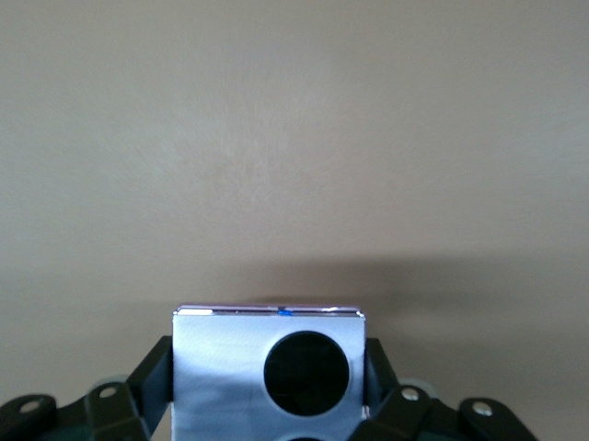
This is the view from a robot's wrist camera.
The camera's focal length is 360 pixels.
[INFO] range the lavender-white phone at (268, 368) to the spot at pixel (332, 365): 2.4 centimeters.
[INFO] distant one of the spot at pixel (380, 204), the spot at pixel (294, 402): The spot at pixel (380, 204).
[INFO] farther item, the spot at pixel (115, 408) vs the lavender-white phone at (268, 368): The lavender-white phone at (268, 368).
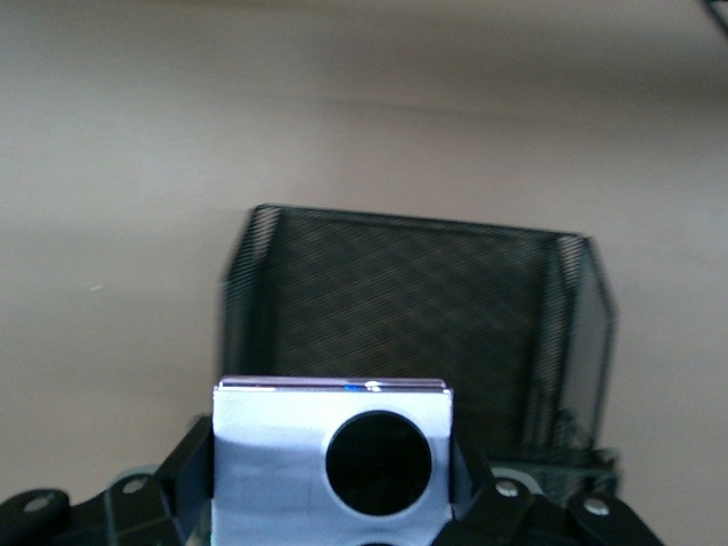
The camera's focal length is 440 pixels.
[INFO] range the lavender-white phone at (332, 460) to the spot at pixel (662, 159): 39.0 centimeters.
[INFO] distant one of the lavender-white phone at (332, 460), the spot at pixel (675, 473): The spot at pixel (675, 473).
[INFO] farther item, the spot at pixel (497, 465) vs the spot at pixel (471, 89): The spot at pixel (471, 89).
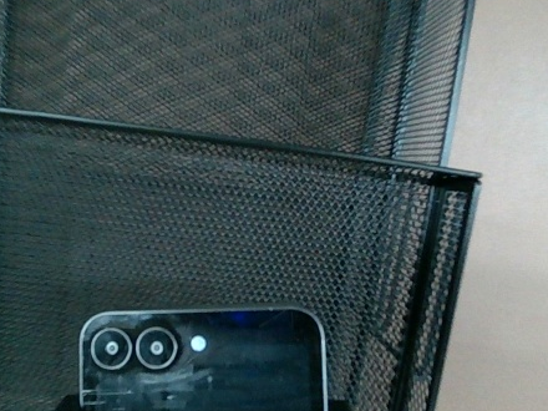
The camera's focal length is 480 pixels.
[INFO] range the spot at pixel (406, 228) to the small square black phone at (201, 395): 12.7 centimeters.
[INFO] distant one of the small square black phone at (201, 395), the spot at pixel (11, 326): The spot at pixel (11, 326).
[INFO] farther item, the spot at pixel (406, 228) vs the spot at pixel (543, 105): The spot at pixel (543, 105).
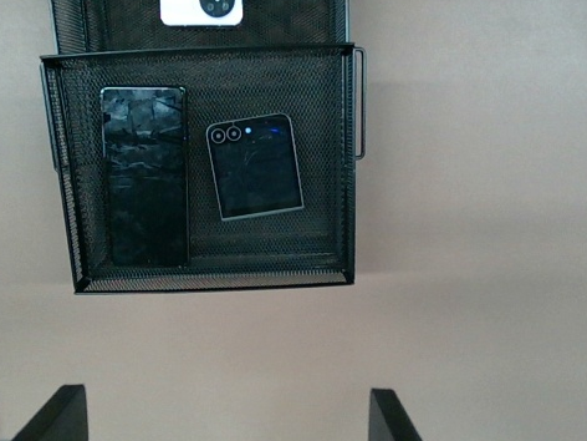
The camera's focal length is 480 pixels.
[INFO] range the spot at pixel (355, 341) to the long slim black phone at (146, 177): 33.6 centimeters.
[INFO] distant one of the spot at pixel (18, 148), the small square black phone at (255, 167): The spot at pixel (18, 148).
[INFO] farther item, the long slim black phone at (146, 177) vs the spot at pixel (224, 338): The spot at pixel (224, 338).
